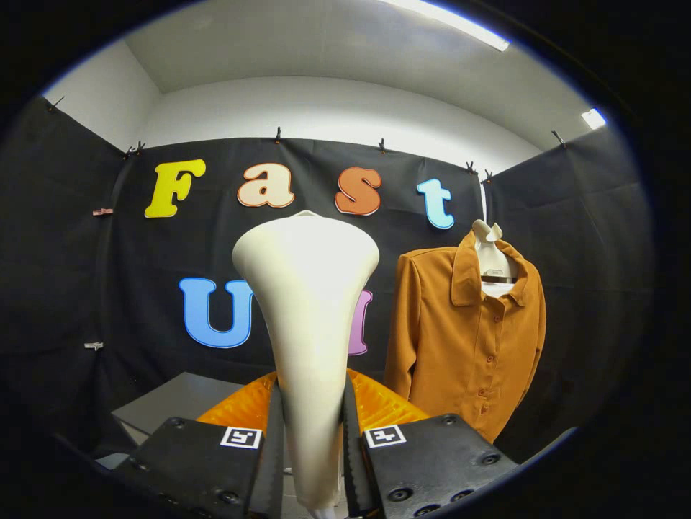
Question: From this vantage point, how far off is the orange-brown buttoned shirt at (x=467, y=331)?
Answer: ~15.8 inches

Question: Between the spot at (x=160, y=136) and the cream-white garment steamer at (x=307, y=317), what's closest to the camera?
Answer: The cream-white garment steamer at (x=307, y=317)

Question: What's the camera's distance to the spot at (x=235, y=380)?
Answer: ~30.0 inches

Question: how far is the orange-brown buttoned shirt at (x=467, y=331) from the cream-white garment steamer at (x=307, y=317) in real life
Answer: ~16.2 inches

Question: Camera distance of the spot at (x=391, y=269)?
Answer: ~38.6 inches

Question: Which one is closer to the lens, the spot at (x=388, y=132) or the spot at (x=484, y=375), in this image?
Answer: The spot at (x=484, y=375)

